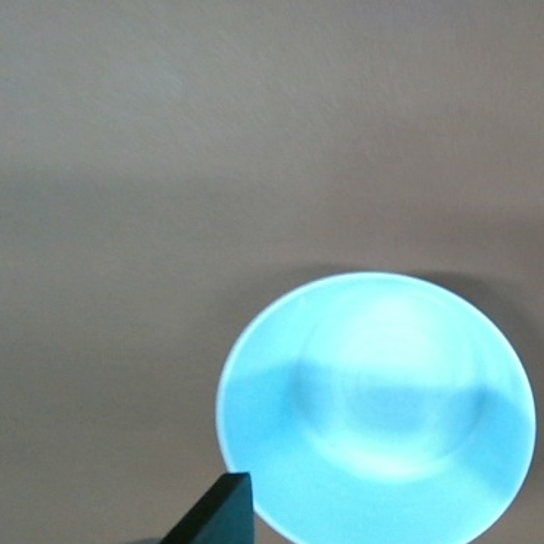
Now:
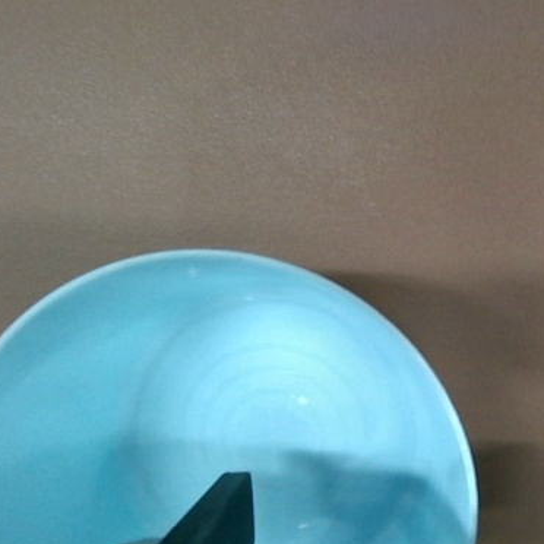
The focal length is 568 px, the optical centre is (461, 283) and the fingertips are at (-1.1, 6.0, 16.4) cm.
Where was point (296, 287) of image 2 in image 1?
[403, 286]
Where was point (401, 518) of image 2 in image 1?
[481, 419]
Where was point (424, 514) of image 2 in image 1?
[500, 415]
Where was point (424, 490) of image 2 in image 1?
[497, 399]
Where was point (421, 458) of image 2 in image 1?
[494, 379]
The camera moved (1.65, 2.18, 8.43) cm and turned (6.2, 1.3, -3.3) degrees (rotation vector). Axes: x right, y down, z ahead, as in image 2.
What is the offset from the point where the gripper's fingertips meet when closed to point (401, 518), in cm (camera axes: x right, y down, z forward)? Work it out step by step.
Match in image 1: (481, 419)
Lens distortion: small
Without the rotation = (481, 419) rotated by (-6.2, -1.3, 3.3) degrees = (459, 486)
Disparity in x = 459 − 401 = 58 px
Pixels from centre = 459 − 461 = -2 px
Depth = (focal length × move right − pixels from centre × move ahead) ÷ disparity = (568 × 1.65 − (-2) × 8.43) ÷ 58 = (937.2 − (-16.86)) ÷ 58 = 954.06 ÷ 58 = 16.4 cm
Right of the camera = (x − centre x) × depth ÷ focal length = (401 − 461) × 16.4 ÷ 568 = -1.7 cm
Down from the camera = (y − centre y) × depth ÷ focal length = (518 − 283) × 16.4 ÷ 568 = 6.8 cm
Offset = (right, down, depth) − fingertips = (-1.7, 6.8, 16.4) − (-1.1, 6.0, 16.4) = (-0.6, 0.8, 0.0) cm
Between the fingers? yes
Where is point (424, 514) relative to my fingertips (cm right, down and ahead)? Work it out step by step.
Match in image 1: (500, 415)
Lens distortion: small
Without the rotation = (500, 415) rotated by (-6.2, -1.3, 3.3) degrees = (478, 483)
Disparity in x = 478 − 424 = 54 px
Pixels from centre = 478 − 461 = 17 px
Depth = (focal length × move right − pixels from centre × move ahead) ÷ disparity = (568 × 1.65 − 17 × 8.43) ÷ 54 = (937.2 − 143.31) ÷ 54 = 793.89 ÷ 54 = 14.7 cm
Right of the camera = (x − centre x) × depth ÷ focal length = (424 − 461) × 14.7 ÷ 568 = -1.0 cm
Down from the camera = (y − centre y) × depth ÷ focal length = (514 − 283) × 14.7 ÷ 568 = 6.0 cm
Offset = (right, down, depth) − fingertips = (-1.0, 6.0, 14.7) − (-1.1, 6.0, 16.4) = (0.1, 0.0, -1.7) cm
Between the fingers? yes
